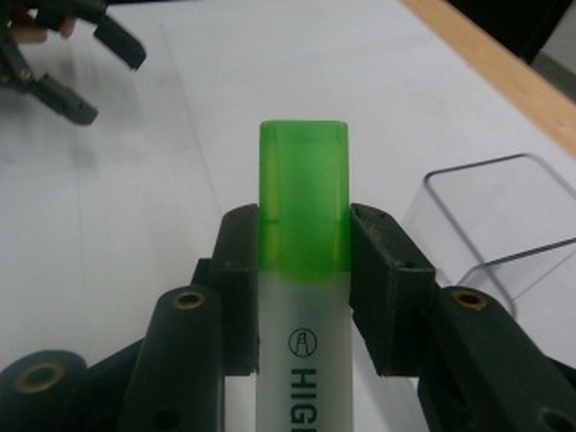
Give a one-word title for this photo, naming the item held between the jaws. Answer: Highlighter
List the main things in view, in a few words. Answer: Highlighter, two dark grippers, clear grey-rimmed container, white surface
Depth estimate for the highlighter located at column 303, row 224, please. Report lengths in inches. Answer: 3.5 in
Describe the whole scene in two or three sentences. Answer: A dark gripper holds an upright highlighter with a green cap and a whitish body above a white surface. A clear container with a grey rim sits on the right, and another dark gripper reaches in at the top left. A wood-coloured edge runs along the upper right.
